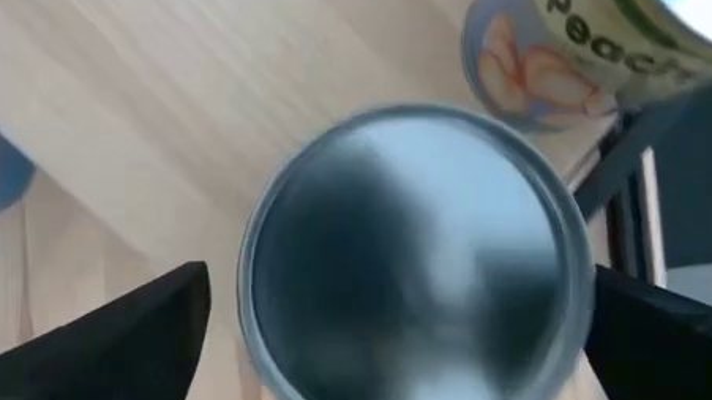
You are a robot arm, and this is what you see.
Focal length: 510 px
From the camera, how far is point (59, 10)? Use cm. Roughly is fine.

19 centimeters.

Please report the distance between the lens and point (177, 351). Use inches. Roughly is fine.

4 inches.

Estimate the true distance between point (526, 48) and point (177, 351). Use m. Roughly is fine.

0.13 meters.

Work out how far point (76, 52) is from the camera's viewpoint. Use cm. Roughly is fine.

19 centimeters.

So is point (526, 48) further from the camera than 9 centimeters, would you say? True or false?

True.

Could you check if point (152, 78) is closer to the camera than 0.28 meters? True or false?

True.

